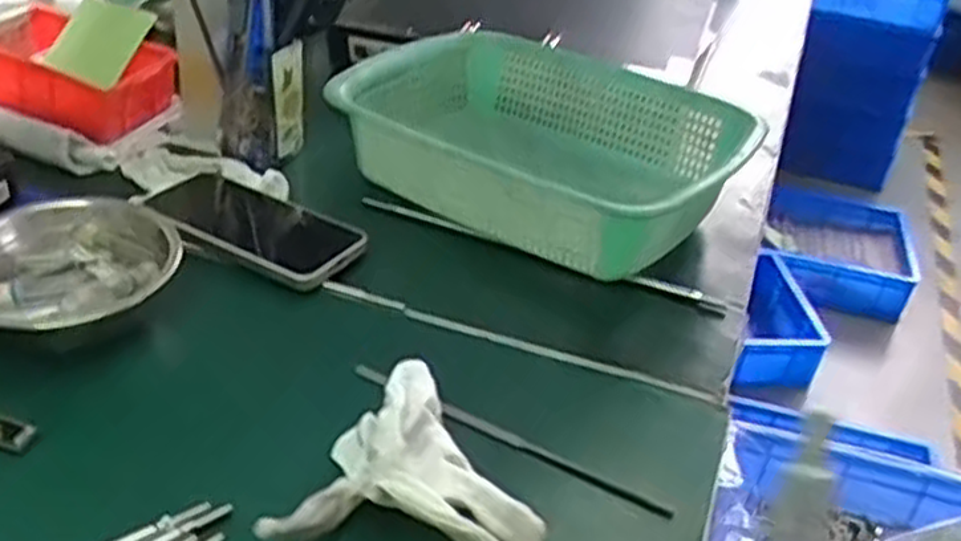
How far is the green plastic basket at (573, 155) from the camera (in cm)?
72.7
